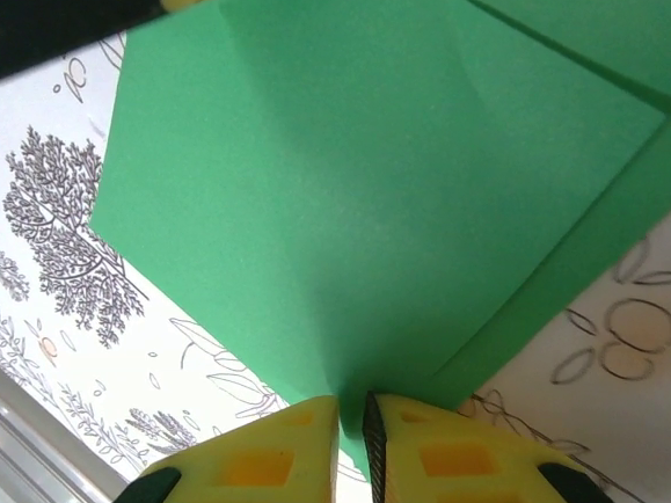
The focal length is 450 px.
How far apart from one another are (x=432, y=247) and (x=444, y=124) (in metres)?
0.019

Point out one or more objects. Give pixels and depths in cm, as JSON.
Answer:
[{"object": "green sheet", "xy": [360, 196], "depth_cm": 7.6}]

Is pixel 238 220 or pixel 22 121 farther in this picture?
pixel 22 121

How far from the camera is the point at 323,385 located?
0.097 m

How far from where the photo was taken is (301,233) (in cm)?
8.5

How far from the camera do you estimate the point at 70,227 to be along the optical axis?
0.126 metres

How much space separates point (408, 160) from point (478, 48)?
1.8cm

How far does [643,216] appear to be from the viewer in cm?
5.7

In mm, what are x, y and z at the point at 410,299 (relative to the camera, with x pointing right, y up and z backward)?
(13, -8, -78)

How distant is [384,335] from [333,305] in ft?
0.037

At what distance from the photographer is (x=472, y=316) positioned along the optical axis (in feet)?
0.243

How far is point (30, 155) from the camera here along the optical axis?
0.406 feet

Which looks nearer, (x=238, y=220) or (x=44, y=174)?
(x=238, y=220)

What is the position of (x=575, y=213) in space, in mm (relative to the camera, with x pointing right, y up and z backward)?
(33, 5, -61)

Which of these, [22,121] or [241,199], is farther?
[22,121]

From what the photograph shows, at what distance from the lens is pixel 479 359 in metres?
0.077

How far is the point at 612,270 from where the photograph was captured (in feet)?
0.203
